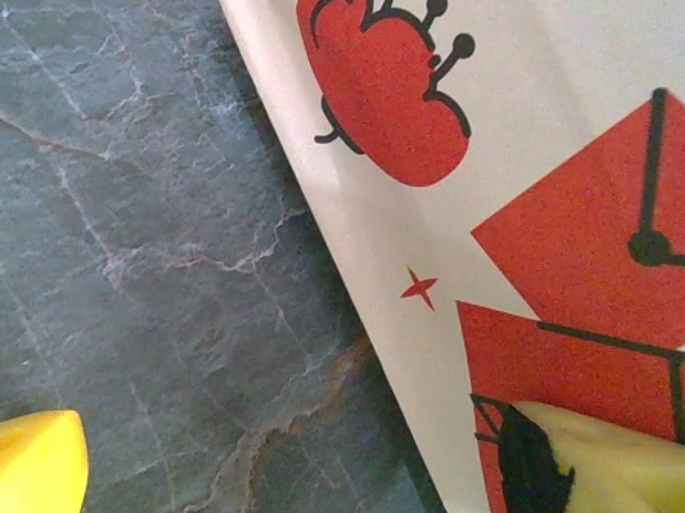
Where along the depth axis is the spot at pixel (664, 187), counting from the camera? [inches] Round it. Close to 3 in.
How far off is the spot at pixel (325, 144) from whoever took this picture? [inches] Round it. 4 in.
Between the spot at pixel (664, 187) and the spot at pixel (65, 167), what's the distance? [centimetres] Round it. 9 cm or so.
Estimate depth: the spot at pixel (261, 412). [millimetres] The spot at pixel (261, 412) sits about 115 mm away.
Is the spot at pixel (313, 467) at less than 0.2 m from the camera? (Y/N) Y
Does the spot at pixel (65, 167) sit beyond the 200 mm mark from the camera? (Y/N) N
